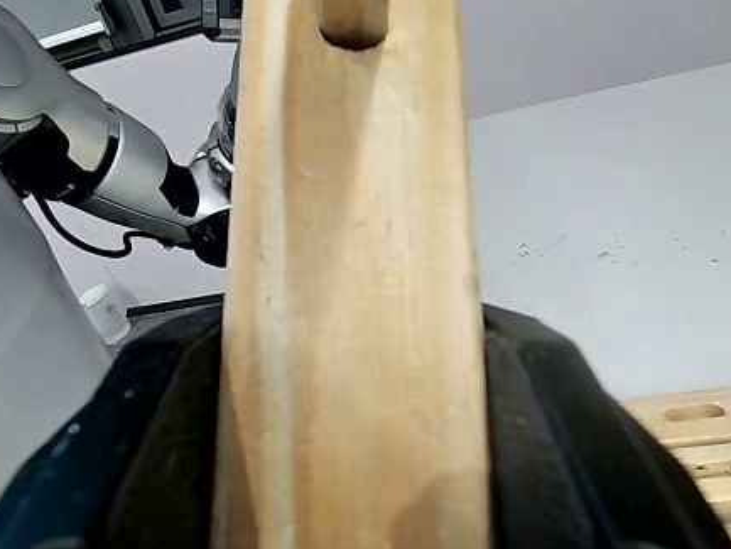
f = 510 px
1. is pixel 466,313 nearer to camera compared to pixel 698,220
Yes
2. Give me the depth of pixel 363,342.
~7.6 cm
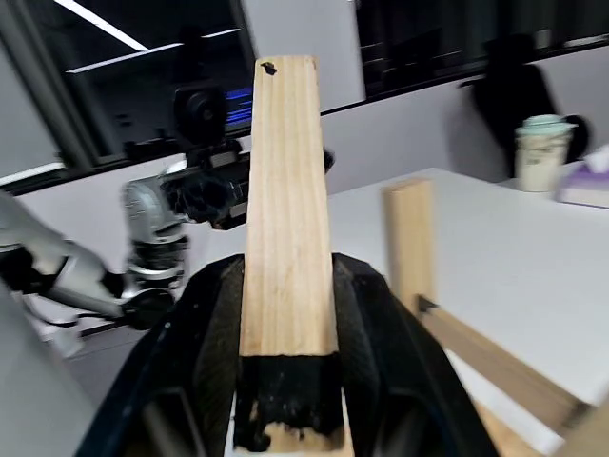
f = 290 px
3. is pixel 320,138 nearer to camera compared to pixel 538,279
Yes
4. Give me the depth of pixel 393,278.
~24.0 cm
